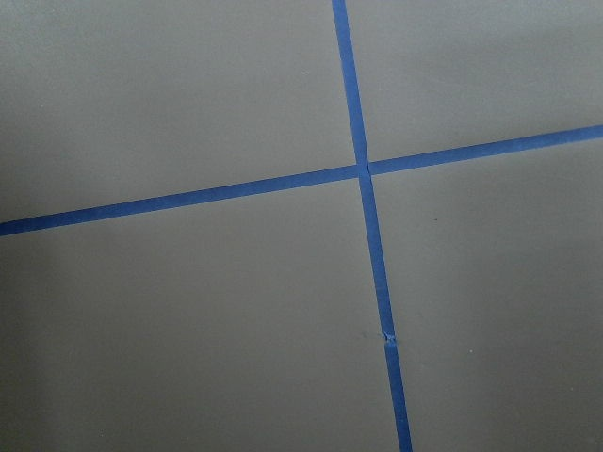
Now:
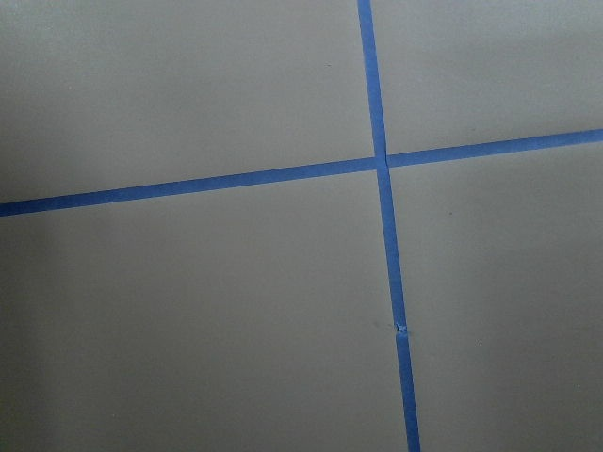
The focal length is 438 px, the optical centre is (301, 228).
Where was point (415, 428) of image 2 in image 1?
[408, 438]
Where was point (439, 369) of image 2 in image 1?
[430, 377]
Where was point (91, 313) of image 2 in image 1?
[75, 333]
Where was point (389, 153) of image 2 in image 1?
[371, 160]
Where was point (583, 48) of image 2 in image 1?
[567, 45]
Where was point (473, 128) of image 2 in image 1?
[456, 131]
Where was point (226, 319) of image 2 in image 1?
[212, 335]
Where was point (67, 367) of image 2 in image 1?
[53, 388]
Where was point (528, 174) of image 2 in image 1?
[513, 176]
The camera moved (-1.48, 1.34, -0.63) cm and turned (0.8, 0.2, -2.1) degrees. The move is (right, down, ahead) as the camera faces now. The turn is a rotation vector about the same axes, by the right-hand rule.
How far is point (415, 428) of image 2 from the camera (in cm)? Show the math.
In image 1: (408, 438)
Lens distortion: small
Without the rotation = (408, 438) rotated by (-0.8, -0.2, 2.1) degrees = (399, 449)
Disparity in y = 449 - 428 = 21 px
Pixels from centre = 449 - 228 = 221 px
Depth = (focal length × move down - pixels from centre × move ahead) / disparity = (438 × 1.34 - 221 × (-0.63)) / 21 = (586.92 - (-139.23)) / 21 = 726.15 / 21 = 34.6 cm
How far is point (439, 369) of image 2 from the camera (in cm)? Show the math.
In image 1: (430, 377)
Lens distortion: small
Without the rotation = (430, 377) rotated by (-0.8, -0.2, 2.1) degrees = (423, 388)
Disparity in y = 388 - 369 = 19 px
Pixels from centre = 388 - 228 = 160 px
Depth = (focal length × move down - pixels from centre × move ahead) / disparity = (438 × 1.34 - 160 × (-0.63)) / 19 = (586.92 - (-100.8)) / 19 = 687.72 / 19 = 36.2 cm
